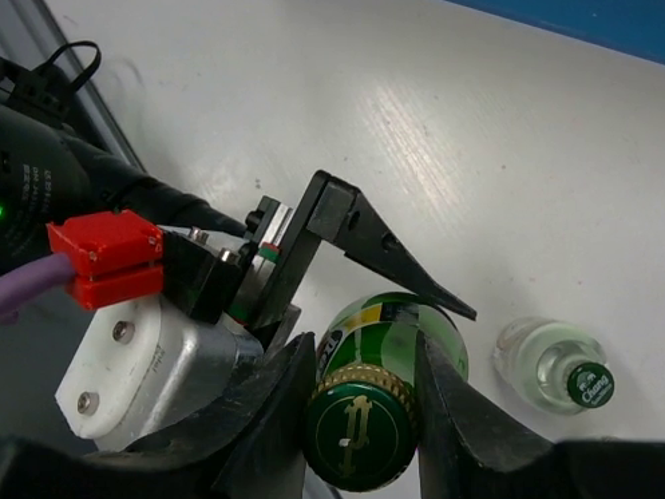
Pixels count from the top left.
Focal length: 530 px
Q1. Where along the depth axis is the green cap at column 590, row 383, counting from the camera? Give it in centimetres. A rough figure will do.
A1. 30 cm.

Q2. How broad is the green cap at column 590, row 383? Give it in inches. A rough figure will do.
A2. 1 in.

